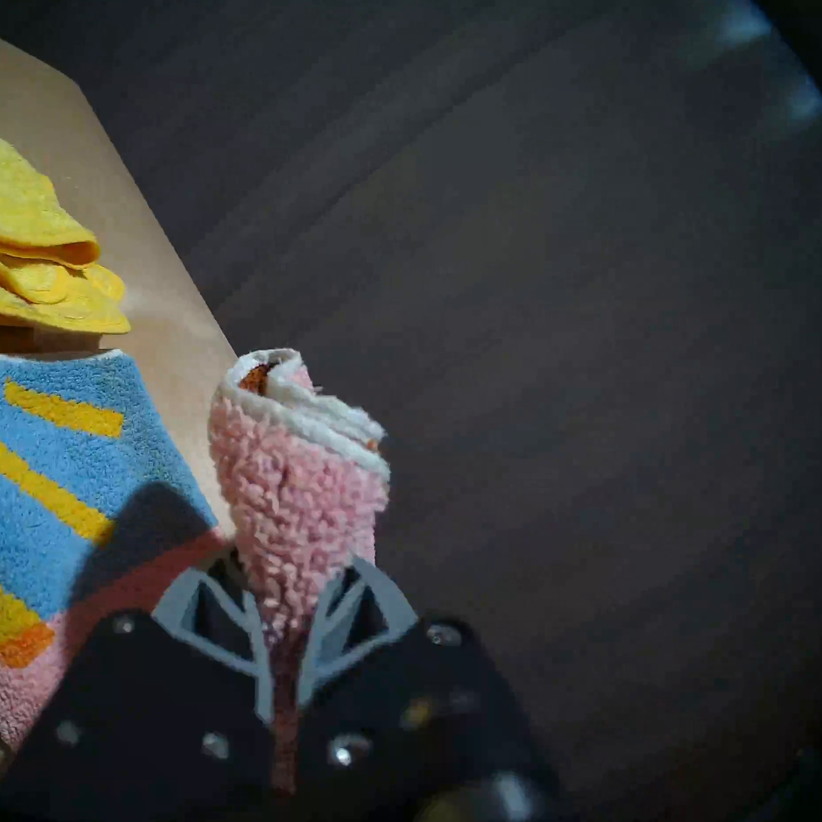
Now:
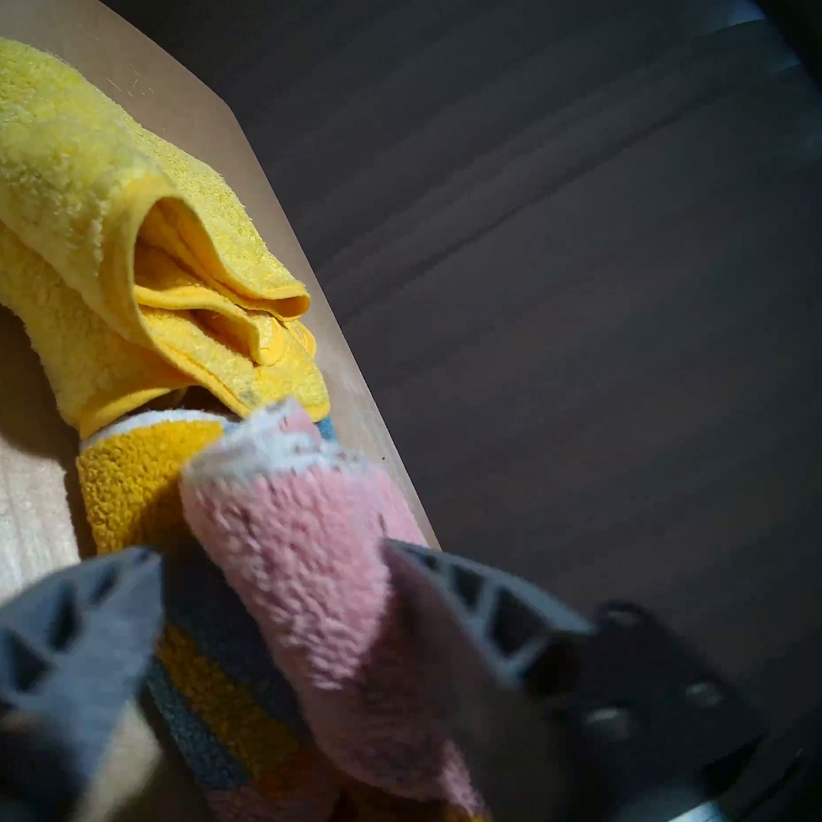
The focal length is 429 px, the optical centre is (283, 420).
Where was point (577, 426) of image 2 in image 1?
[466, 353]
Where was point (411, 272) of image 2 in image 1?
[295, 226]
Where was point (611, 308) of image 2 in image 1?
[487, 236]
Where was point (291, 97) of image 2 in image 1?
[163, 67]
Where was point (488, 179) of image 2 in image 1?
[359, 125]
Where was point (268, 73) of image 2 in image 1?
[139, 46]
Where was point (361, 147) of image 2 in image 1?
[235, 107]
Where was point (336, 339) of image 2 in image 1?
[185, 290]
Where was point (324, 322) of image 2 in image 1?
[171, 275]
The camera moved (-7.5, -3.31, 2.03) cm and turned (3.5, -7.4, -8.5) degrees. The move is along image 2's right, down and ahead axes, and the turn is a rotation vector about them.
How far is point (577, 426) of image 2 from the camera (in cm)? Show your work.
In image 1: (466, 353)
Lens distortion: too large to triangulate
Depth ≈ 76.3 cm
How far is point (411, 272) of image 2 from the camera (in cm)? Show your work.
In image 1: (295, 226)
Lens distortion: small
Corrected for the turn = (295, 226) rotated by (-3.5, 7.4, 8.5) degrees = (376, 262)
Parallax in x = 376 - 411 = -35 px
Pixels from centre = 376 - 283 = 93 px
Depth = (focal length · move right - pixels from centre · move ahead) / parallax = (429 · (-7.5) - 93 · 2.03) / (-35) = (-3217.5 - 188.79) / (-35) = -3406.29 / (-35) = 97.3 cm
